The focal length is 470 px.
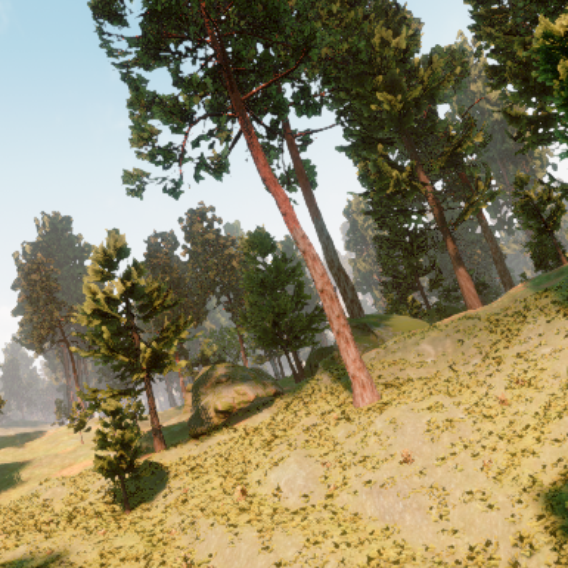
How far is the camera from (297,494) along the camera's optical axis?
2432cm

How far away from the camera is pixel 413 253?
5884 cm

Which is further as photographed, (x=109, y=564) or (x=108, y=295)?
(x=108, y=295)

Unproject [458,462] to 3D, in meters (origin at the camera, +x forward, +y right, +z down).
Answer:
(22.63, 8.39, 8.45)

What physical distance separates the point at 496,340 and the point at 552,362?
5.16 metres

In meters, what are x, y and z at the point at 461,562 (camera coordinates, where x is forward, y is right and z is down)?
(18.65, 6.94, 10.75)

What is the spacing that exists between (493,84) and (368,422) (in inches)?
1538

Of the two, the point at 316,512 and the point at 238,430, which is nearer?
the point at 316,512

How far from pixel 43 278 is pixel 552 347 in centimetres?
6555

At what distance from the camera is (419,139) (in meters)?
52.0

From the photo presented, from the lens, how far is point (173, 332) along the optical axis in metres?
36.5

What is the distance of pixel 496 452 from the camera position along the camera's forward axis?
2259cm

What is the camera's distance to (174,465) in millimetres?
31999

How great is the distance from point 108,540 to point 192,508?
421 centimetres

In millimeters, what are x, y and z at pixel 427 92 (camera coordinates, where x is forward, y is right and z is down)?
(49436, 15776, -21079)

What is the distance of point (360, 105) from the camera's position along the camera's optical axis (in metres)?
51.1

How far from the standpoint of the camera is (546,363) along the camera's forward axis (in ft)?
87.1

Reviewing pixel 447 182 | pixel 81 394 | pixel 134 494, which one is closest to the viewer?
pixel 134 494

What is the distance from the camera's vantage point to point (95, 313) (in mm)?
35005

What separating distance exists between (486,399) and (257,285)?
2529 centimetres

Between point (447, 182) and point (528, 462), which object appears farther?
point (447, 182)

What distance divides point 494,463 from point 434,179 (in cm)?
5446

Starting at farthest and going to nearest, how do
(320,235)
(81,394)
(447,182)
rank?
1. (447,182)
2. (320,235)
3. (81,394)
